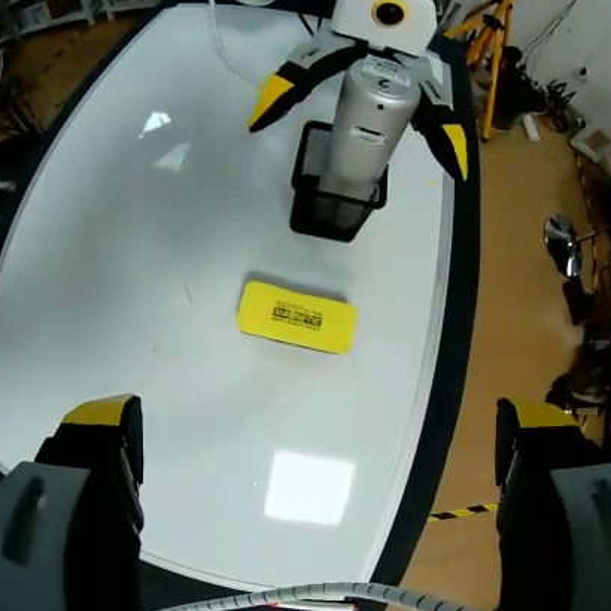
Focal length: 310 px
> How wide must the gripper open to fit around the eraser at pixel <297, 315>? Tell me briefly.
Roughly 1.9 in.
> Can you estimate how long the eraser at pixel <297, 315> is? Tell me briefly.
Around 4.4 in, longest side.
